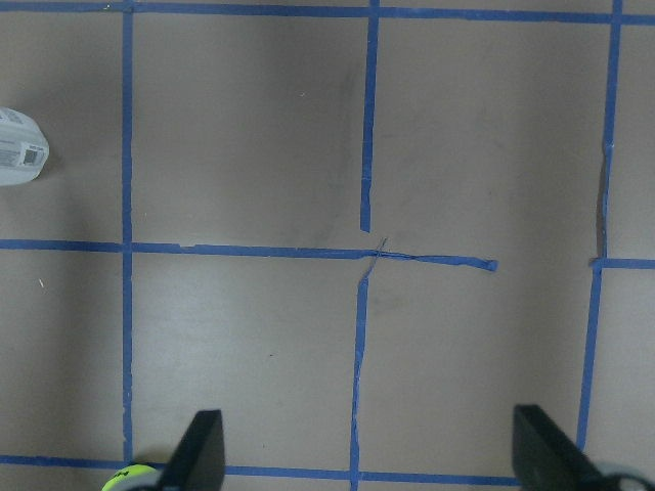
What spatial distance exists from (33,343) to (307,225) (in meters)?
0.31

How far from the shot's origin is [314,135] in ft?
1.56

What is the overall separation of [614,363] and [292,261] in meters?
0.35

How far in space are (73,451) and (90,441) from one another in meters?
0.02

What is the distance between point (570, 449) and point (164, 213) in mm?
440

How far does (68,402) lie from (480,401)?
0.43 m

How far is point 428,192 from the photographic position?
1.568 ft

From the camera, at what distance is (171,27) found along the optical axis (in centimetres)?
46.9

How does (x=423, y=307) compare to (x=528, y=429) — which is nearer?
(x=528, y=429)

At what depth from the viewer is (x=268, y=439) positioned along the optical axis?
0.50 m

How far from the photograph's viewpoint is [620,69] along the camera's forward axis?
1.525ft

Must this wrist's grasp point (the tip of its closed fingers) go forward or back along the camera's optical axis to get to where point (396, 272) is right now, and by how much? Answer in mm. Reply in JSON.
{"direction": "forward", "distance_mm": 324}

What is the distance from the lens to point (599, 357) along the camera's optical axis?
488mm

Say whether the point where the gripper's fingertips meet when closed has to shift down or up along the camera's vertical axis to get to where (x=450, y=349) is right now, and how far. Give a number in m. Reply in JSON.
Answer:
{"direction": "down", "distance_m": 0.048}

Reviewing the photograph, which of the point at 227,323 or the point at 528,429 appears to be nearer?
the point at 528,429

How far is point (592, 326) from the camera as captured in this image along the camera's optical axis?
48.6 cm

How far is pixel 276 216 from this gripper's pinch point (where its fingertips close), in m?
0.34

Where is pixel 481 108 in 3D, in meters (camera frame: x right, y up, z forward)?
(0.151, 0.137, 0.470)

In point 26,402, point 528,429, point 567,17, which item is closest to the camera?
point 528,429

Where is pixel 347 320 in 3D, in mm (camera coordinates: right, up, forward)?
(19, -76, 490)

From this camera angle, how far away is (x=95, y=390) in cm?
50.0

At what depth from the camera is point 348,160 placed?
476 mm

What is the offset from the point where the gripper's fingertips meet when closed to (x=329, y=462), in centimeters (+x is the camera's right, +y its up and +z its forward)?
(-1.2, -17.0, 34.1)

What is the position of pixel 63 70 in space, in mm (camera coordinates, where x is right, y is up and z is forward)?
(-265, 178, 475)

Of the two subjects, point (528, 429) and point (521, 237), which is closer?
point (528, 429)

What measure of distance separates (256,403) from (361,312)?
0.15m

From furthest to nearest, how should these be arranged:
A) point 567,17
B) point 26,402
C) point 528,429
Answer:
point 26,402 > point 567,17 > point 528,429
